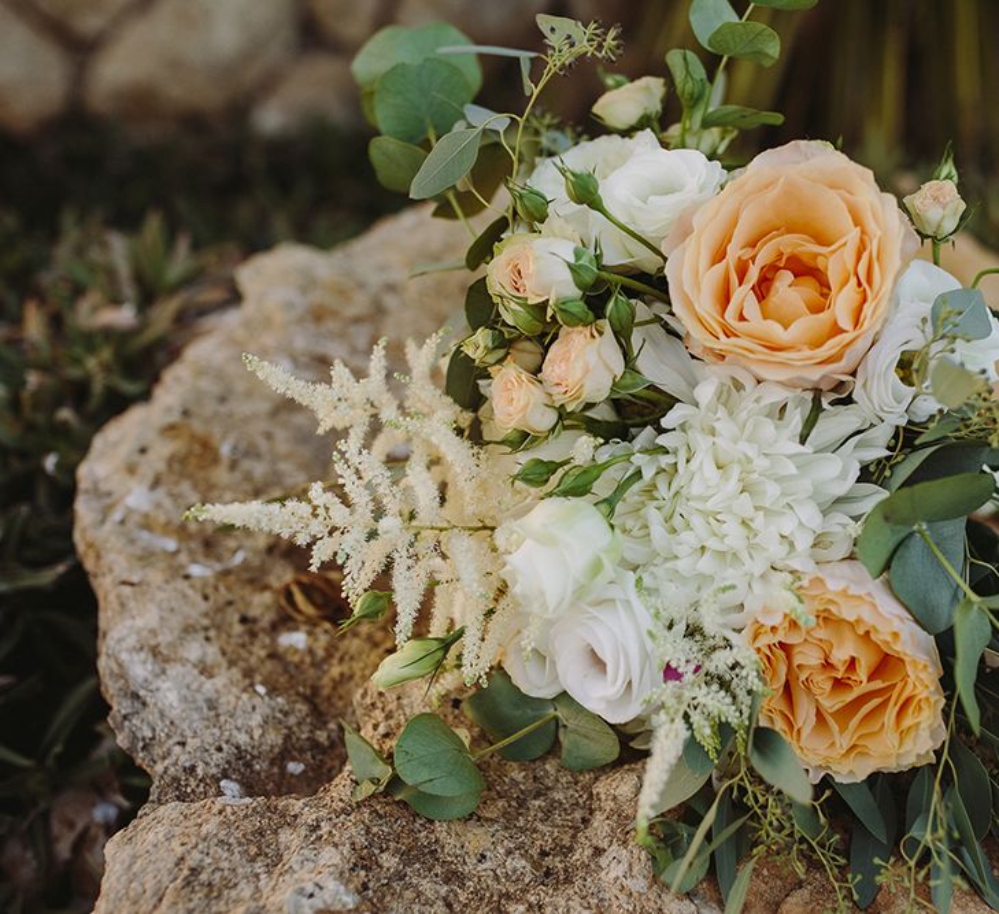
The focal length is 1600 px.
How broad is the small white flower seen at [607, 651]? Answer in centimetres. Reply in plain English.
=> The physical width of the small white flower seen at [607, 651] comes out to 4.9 cm.
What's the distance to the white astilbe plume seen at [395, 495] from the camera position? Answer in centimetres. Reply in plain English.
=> Seen from the camera, the white astilbe plume seen at [395, 495] lies at a depth of 59.7 cm.
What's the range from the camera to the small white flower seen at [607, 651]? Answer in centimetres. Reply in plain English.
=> The range from the camera to the small white flower seen at [607, 651] is 57.0 cm.
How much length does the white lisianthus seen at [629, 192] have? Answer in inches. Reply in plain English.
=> Measured end to end, the white lisianthus seen at [629, 192] is approximately 2.8 in.
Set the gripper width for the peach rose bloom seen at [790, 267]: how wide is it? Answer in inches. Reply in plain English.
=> For the peach rose bloom seen at [790, 267], the width is 3.5 in.
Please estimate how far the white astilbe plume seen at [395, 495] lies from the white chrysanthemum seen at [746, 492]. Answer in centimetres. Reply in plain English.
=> The white chrysanthemum seen at [746, 492] lies at a distance from the white astilbe plume seen at [395, 495] of about 12.9 cm.
